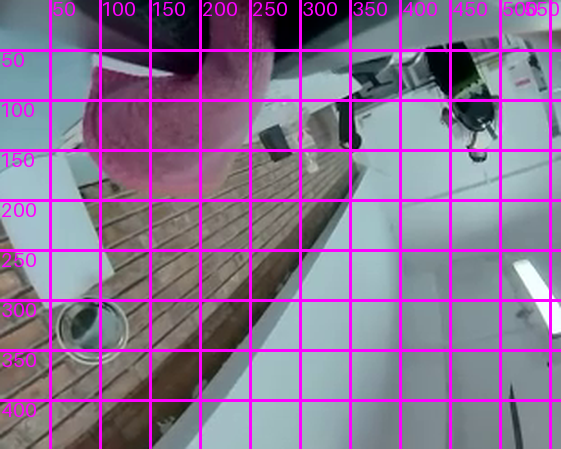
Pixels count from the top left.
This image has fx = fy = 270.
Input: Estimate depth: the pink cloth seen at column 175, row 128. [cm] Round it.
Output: 9 cm
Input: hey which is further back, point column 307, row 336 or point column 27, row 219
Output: point column 307, row 336
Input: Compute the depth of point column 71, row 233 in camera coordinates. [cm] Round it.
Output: 33 cm
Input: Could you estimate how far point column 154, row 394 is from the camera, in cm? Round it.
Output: 62 cm
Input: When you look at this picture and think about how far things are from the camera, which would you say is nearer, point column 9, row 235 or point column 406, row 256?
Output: point column 9, row 235
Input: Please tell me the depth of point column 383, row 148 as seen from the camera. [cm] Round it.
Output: 336 cm
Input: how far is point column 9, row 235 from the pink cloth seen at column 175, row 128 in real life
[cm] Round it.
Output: 42 cm
